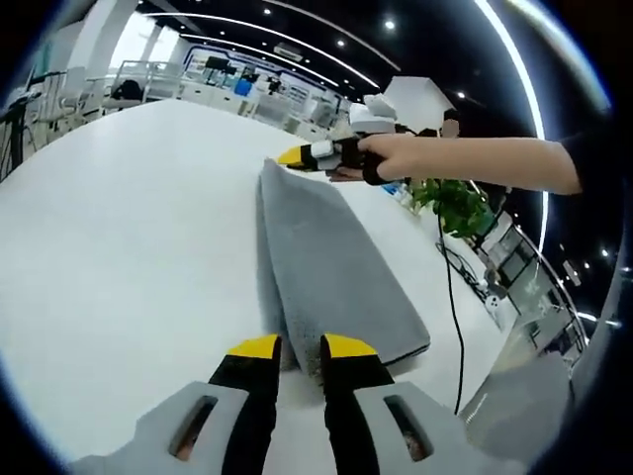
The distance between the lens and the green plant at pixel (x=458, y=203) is 64.2 centimetres.
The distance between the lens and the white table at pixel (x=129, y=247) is 13.5 centimetres.
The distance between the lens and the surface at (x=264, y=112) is 226.3 centimetres.
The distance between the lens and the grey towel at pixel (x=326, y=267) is 21.5 centimetres.
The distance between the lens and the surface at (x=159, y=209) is 18.8 centimetres.
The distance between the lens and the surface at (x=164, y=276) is 14.0 centimetres.
